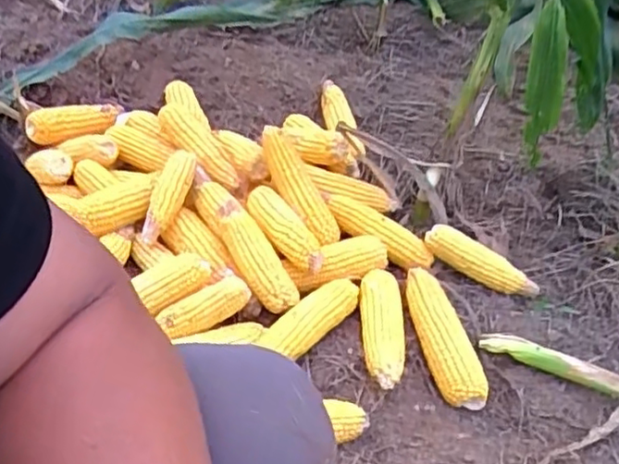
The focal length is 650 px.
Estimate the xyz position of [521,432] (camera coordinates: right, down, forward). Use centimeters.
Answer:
(26.9, 25.4, 82.5)

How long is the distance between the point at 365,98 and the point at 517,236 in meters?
0.425

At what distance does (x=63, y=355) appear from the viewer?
0.276m

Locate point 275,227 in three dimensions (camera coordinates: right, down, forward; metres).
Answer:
(-0.051, -0.006, 0.969)

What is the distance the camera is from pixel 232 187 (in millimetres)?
1034

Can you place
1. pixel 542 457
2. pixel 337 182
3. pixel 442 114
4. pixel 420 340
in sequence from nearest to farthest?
pixel 542 457
pixel 420 340
pixel 337 182
pixel 442 114

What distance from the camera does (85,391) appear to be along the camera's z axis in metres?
0.271

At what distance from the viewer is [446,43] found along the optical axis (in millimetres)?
1569

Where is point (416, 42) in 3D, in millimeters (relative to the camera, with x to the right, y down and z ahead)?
(260, -460, 1576)

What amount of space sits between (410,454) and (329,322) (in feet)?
0.647

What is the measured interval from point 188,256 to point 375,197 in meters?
0.325

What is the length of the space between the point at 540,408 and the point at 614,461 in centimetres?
10.2

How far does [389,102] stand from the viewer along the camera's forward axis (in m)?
1.305

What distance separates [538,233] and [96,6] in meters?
1.180

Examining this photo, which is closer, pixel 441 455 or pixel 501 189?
pixel 441 455

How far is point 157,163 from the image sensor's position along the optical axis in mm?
1088

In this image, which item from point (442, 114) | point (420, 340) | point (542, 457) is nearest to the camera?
point (542, 457)

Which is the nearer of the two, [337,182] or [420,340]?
[420,340]

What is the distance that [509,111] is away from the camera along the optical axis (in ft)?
4.371

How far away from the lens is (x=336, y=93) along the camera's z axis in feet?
4.076

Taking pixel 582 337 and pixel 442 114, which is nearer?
pixel 582 337

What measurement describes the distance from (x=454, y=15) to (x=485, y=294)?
2.769 feet

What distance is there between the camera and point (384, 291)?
0.919 meters
